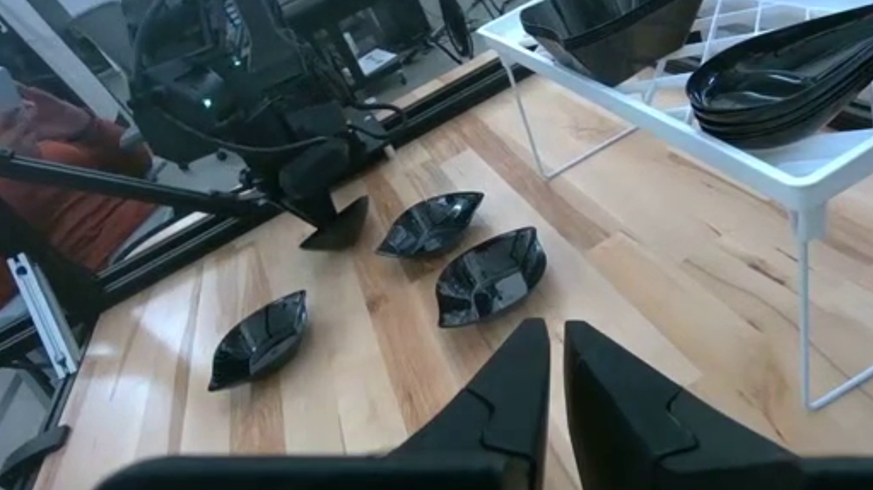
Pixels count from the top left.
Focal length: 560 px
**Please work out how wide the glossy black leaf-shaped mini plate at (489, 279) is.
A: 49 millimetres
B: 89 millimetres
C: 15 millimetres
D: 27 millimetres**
B

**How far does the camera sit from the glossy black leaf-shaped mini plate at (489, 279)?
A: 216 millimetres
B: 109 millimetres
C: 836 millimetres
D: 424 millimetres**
D

